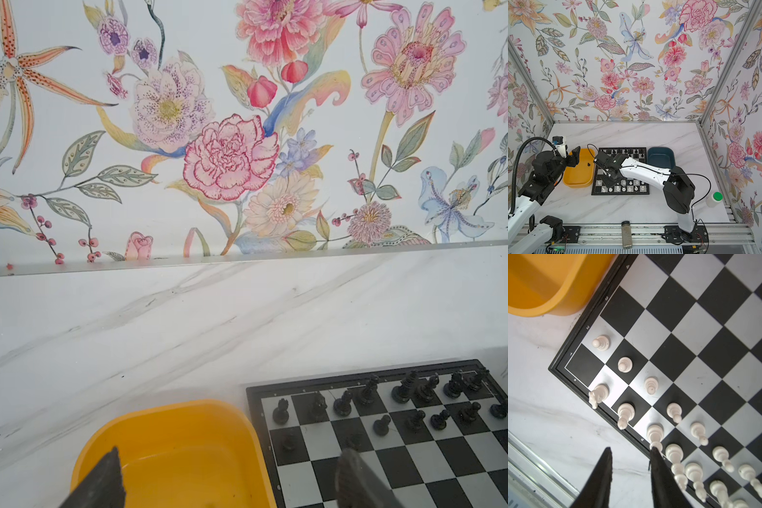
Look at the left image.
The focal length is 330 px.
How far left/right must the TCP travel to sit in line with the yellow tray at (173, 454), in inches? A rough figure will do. 2 in to the left, approximately.
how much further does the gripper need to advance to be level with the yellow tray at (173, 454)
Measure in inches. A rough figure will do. Roughly 7 in ahead of the tips.
